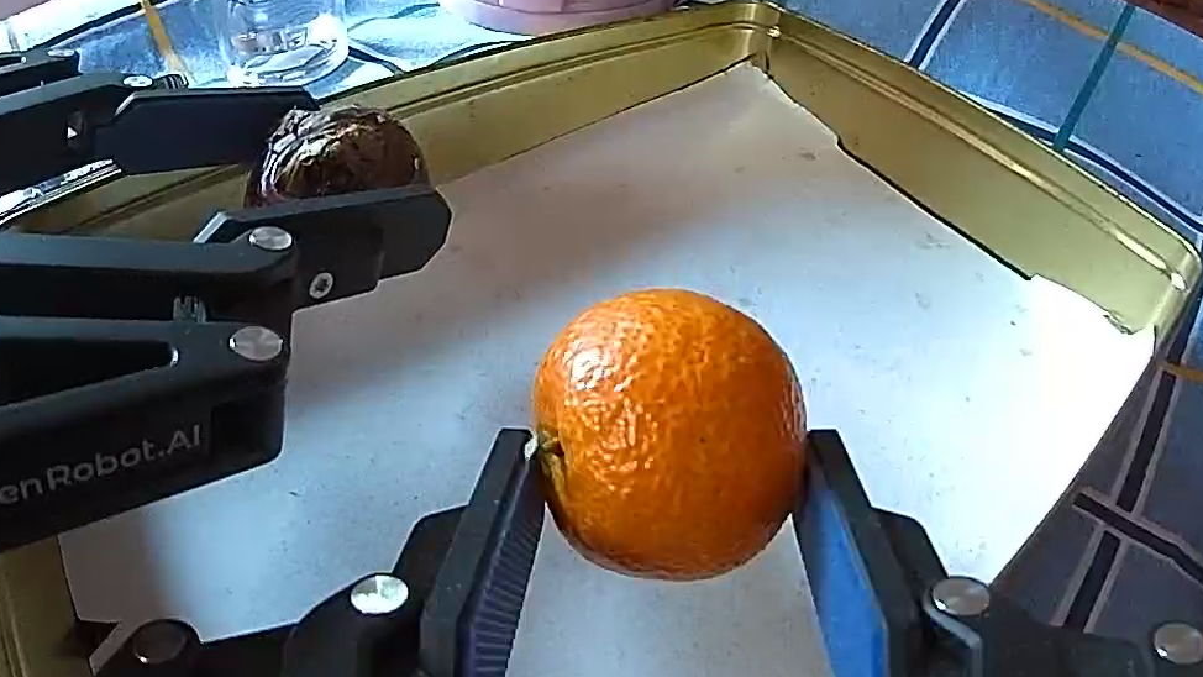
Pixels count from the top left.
Width-wise, the orange at (663, 398) comes in at 3.8 cm.
